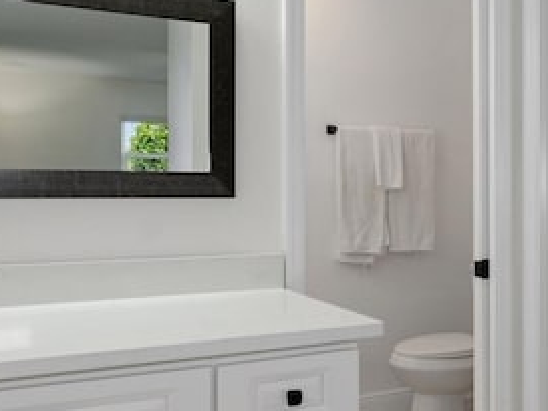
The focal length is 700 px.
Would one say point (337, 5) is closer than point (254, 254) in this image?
No

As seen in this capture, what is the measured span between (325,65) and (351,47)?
6.9 inches

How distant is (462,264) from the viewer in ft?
12.2

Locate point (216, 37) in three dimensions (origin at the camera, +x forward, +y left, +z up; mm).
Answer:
(1939, 140, 444)

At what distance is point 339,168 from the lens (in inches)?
136

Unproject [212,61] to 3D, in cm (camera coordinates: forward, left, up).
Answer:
(194, 15, 38)

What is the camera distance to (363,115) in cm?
354

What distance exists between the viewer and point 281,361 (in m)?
1.36

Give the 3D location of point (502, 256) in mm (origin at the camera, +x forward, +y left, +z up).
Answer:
(2234, -763, -170)

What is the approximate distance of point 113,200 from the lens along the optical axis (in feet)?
6.16

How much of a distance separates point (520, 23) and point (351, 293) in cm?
168

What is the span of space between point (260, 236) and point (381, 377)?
1.86m

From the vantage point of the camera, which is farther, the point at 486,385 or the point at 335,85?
the point at 335,85

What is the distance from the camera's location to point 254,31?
1981 mm

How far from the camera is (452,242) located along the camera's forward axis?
370cm

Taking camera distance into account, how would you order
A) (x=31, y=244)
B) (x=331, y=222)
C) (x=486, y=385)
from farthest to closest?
1. (x=331, y=222)
2. (x=486, y=385)
3. (x=31, y=244)

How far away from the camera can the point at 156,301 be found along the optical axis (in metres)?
1.81

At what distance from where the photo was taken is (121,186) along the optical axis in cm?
187

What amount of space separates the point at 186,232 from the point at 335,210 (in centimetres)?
165

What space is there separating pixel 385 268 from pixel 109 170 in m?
2.00

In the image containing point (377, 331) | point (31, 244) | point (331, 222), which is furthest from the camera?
point (331, 222)

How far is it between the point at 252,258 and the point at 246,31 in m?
0.62

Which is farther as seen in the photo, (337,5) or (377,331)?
(337,5)
